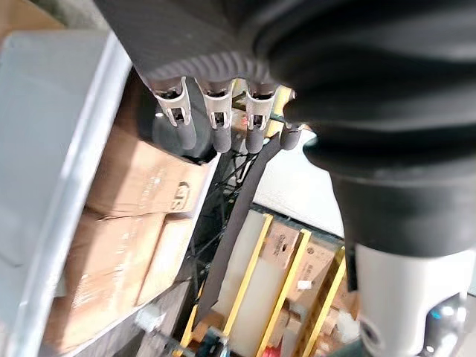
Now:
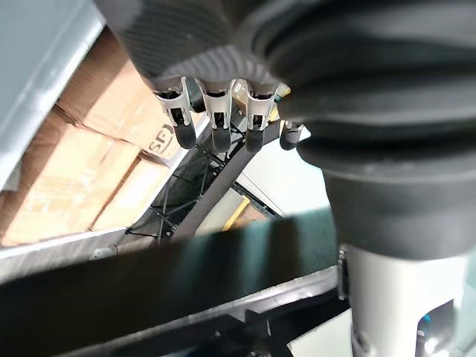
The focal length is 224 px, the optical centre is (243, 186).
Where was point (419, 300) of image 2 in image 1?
on the gripper
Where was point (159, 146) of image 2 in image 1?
[179, 203]
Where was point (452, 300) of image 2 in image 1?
on the gripper
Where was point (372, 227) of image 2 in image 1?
on the gripper
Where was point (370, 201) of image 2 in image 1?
on the gripper
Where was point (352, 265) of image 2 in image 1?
on the gripper
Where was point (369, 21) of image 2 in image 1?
on the gripper
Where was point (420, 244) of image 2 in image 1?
on the gripper
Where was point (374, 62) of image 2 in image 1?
on the gripper
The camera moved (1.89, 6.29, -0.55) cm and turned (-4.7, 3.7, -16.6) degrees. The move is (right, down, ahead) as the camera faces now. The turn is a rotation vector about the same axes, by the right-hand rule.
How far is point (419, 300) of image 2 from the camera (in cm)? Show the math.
In image 1: it moves with the camera, so can't triangulate
Depth ≈ 6.4 cm
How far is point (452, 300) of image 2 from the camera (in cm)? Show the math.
In image 1: it moves with the camera, so can't triangulate
Depth ≈ 7.7 cm
